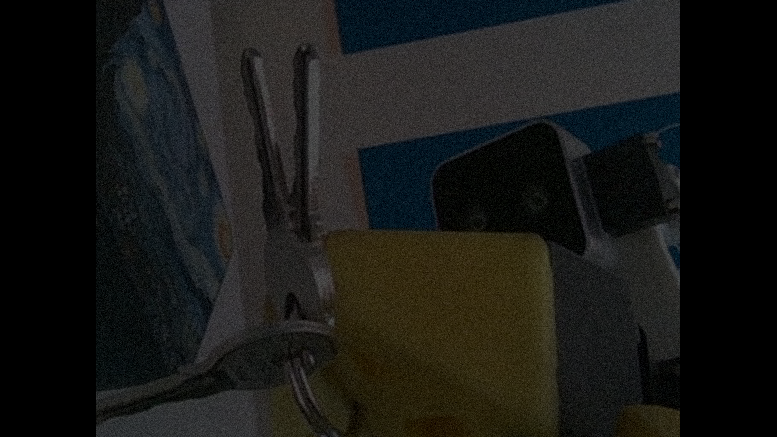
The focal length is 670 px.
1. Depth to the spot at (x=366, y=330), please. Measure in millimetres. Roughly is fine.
93 millimeters
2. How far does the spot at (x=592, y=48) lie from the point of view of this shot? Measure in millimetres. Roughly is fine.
728 millimeters
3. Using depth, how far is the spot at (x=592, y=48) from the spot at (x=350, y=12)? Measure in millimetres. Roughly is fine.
266 millimeters
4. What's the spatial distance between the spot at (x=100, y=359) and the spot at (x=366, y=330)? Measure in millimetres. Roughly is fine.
194 millimeters
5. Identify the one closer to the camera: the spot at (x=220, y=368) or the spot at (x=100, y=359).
the spot at (x=220, y=368)
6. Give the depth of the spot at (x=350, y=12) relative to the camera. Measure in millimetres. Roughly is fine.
752 millimeters
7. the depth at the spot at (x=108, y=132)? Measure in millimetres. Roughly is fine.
231 millimeters
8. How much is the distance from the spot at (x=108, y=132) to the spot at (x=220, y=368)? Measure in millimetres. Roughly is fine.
171 millimeters
